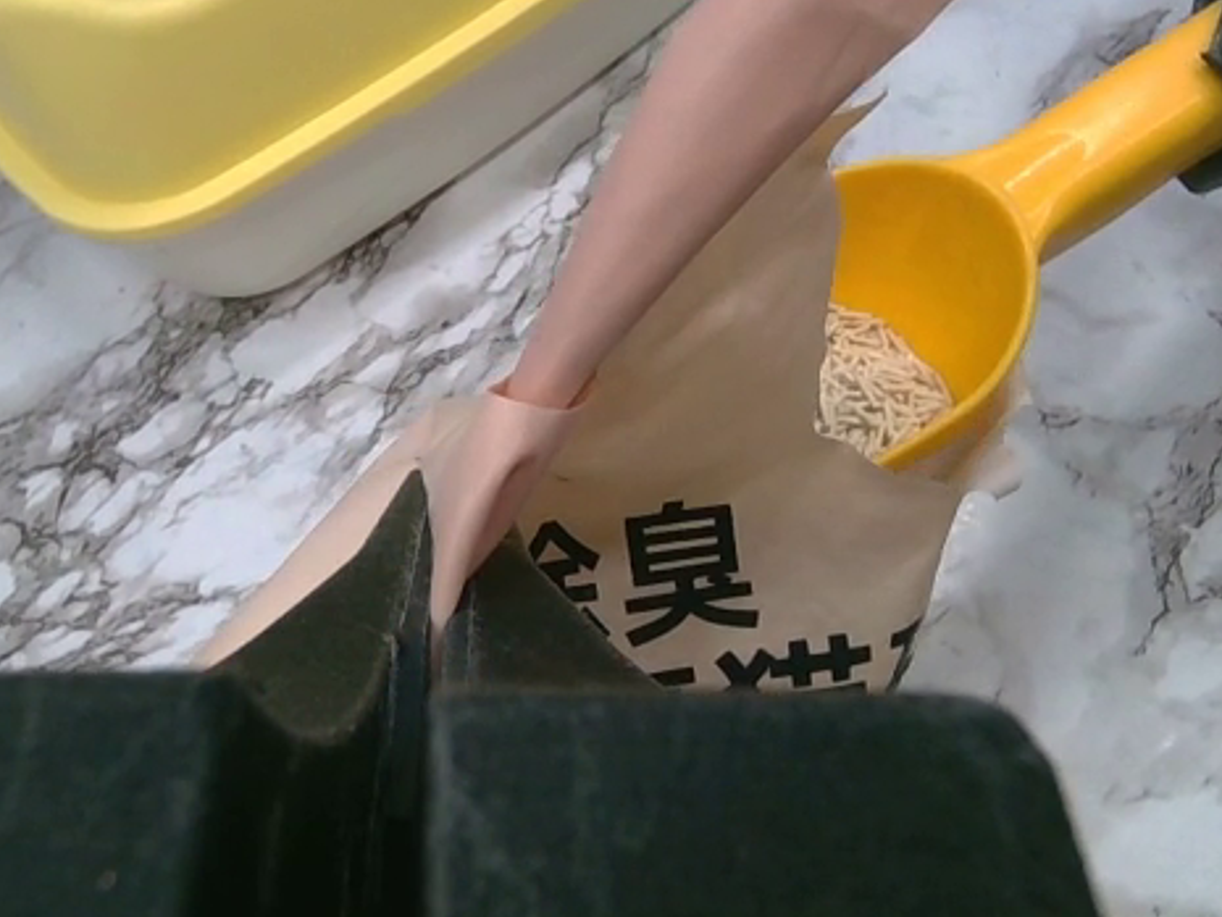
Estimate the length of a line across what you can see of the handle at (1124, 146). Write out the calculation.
Actual size ≈ 2.4 cm
Edge pixels: (1088, 86), (1150, 189)
Size in the image = √((1150 − 1088)² + (189 − 86)²) = 120 px
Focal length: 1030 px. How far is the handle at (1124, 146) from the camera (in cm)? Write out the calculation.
Depth = focal length × actual size / size in the image = 1030 × 2.4 / 120 = 20.6 cm
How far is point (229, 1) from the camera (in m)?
0.340
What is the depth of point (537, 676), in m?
0.079
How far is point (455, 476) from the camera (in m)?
0.116
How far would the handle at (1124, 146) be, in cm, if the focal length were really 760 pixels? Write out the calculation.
Depth = focal length × actual size / size in the image = 760 × 2.4 / 120 = 15.2 cm
